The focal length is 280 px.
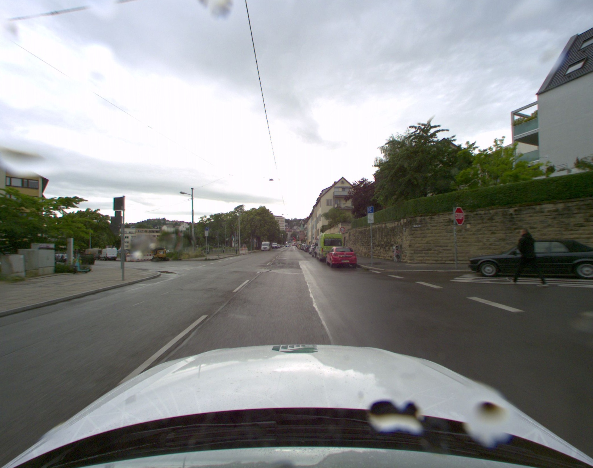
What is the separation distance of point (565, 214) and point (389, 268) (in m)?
8.16

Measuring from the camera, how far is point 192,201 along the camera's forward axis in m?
38.8

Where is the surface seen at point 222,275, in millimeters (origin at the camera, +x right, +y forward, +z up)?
(-3760, 13862, -2081)

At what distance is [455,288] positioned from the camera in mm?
8155

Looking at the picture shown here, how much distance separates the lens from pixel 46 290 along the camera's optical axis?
927 centimetres

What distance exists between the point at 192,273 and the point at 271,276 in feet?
16.6

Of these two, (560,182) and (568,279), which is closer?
(568,279)

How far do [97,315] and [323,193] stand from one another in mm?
70164

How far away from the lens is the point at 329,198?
225ft

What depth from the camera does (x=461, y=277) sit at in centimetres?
1061

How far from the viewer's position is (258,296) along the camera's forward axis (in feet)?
26.0

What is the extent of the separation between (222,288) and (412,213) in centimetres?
1374

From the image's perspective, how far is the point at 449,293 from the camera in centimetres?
753

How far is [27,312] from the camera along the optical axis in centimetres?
676

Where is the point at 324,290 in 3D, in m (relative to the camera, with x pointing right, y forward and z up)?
(0.87, 8.77, -1.78)

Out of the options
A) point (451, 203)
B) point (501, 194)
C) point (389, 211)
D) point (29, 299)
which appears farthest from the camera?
point (389, 211)

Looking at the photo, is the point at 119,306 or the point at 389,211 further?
the point at 389,211

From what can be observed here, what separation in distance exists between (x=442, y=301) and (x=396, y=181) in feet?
48.8

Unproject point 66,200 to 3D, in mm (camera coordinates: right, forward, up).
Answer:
(-15413, 18211, 2190)

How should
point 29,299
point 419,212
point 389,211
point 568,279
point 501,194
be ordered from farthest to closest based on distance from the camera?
point 389,211 → point 419,212 → point 501,194 → point 568,279 → point 29,299

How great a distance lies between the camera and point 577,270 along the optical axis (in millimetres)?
9087

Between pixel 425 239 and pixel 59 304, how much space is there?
17485 mm

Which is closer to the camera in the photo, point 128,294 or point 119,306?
point 119,306
